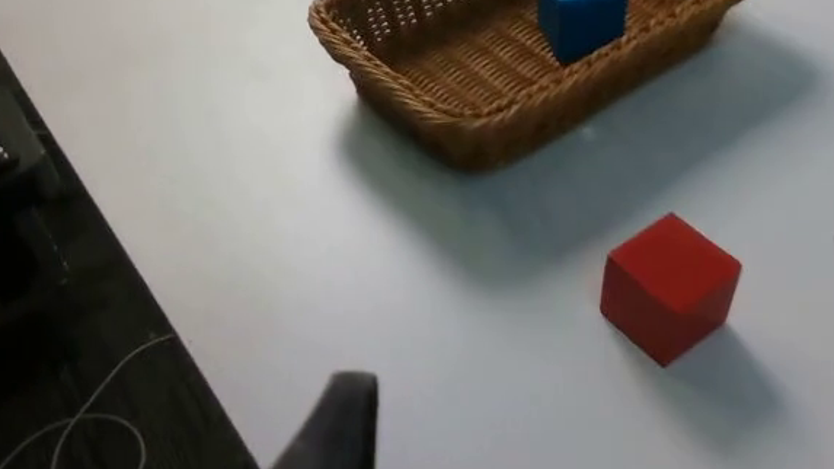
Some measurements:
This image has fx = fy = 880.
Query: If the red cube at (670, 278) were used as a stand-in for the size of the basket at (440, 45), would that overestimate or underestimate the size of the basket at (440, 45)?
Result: underestimate
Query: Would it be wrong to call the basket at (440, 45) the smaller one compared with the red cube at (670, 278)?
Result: yes
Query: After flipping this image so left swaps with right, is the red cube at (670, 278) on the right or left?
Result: left
